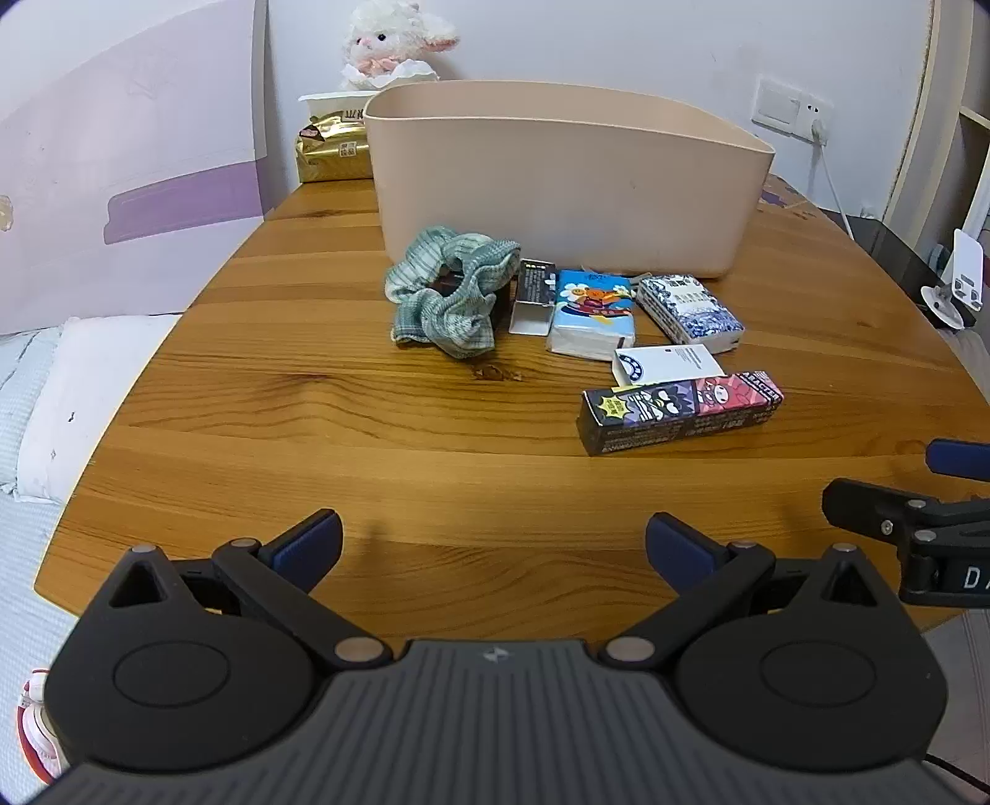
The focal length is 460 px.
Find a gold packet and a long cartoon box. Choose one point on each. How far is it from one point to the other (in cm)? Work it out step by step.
Gold packet: pixel (330, 148), depth ≈ 45.1 cm
Long cartoon box: pixel (680, 411), depth ≈ 20.9 cm
Offset in the image plane ≈ 41.1 cm
Depth offset = 45.1 - 20.9 = 24.2 cm
Distance = √(offset in the image plane² + depth offset²) = √(41.1² + 24.2²) = 47.7 cm
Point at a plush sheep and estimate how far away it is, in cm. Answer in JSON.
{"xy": [389, 44], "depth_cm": 45.2}
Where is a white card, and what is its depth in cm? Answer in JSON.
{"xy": [669, 363], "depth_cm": 24.5}
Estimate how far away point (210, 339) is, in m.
0.276
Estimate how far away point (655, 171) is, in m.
0.254
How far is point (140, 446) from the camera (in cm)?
21.1
